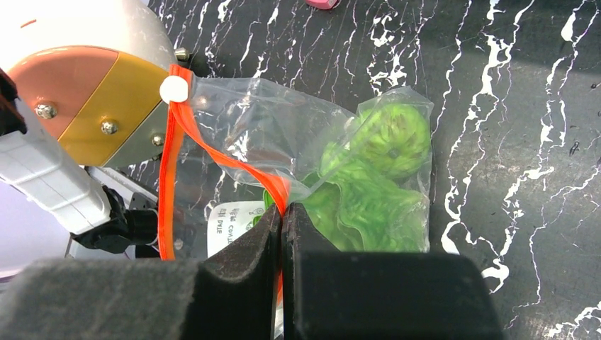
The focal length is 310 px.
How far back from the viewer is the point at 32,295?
0.031 metres

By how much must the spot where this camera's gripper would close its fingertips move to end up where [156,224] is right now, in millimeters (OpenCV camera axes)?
(-242, 72, 380)

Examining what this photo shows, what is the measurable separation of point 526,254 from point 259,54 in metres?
0.432

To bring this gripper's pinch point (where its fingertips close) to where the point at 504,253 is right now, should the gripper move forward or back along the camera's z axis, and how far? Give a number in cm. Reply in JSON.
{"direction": "forward", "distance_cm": 14.0}

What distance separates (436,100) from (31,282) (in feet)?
1.202

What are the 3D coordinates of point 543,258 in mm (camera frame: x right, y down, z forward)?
(219, 77, 274)

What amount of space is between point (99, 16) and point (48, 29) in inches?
2.43

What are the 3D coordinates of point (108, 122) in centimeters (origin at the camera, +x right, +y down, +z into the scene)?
(-27.4, -7.2, 43.5)

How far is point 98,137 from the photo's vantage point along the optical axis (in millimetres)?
454

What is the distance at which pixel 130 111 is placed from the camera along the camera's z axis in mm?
438

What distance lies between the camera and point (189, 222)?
0.521 meters

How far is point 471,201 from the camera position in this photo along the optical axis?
30.9 cm

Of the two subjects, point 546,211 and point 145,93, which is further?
point 145,93

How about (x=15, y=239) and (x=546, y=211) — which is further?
(x=15, y=239)

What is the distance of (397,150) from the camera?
239mm

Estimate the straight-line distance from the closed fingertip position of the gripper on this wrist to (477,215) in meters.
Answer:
0.243

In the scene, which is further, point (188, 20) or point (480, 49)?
point (188, 20)

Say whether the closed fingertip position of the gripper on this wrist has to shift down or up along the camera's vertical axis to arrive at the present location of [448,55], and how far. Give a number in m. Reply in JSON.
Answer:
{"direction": "up", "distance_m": 0.147}

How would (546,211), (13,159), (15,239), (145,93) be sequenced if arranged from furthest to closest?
(15,239) → (145,93) → (13,159) → (546,211)

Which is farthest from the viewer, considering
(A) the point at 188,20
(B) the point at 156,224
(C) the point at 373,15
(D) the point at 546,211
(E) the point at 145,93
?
(A) the point at 188,20

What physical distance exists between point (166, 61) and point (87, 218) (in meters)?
0.245

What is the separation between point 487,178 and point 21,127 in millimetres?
449

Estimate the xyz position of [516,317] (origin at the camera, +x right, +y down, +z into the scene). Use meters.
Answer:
(0.197, 0.132, 0.278)

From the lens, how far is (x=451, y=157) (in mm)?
324

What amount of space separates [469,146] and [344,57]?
0.632 feet

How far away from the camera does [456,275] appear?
0.108 feet

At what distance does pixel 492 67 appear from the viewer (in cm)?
31.3
